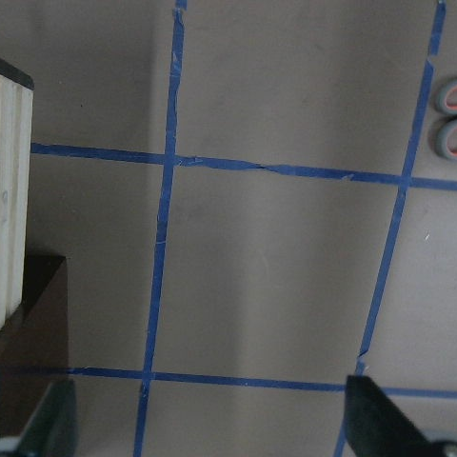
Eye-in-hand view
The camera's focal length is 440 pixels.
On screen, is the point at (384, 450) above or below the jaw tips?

below

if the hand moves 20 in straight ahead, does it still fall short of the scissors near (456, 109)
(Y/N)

N

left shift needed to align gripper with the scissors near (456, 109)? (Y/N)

N

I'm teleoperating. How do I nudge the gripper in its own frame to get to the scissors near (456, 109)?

10.0 in right / 5.6 in up / 10.9 in forward

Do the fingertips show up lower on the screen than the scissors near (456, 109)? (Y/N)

Y

